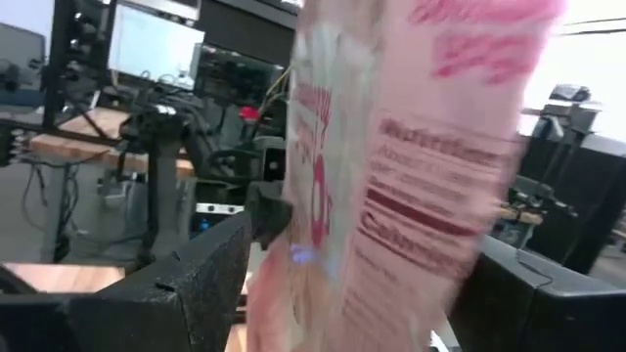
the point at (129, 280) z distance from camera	2.5 inches.
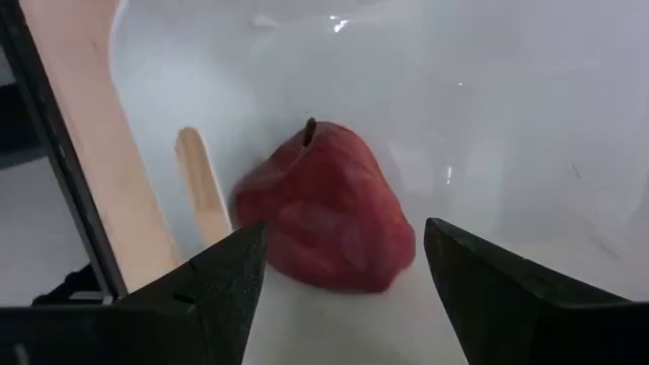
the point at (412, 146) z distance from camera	7.0 inches.
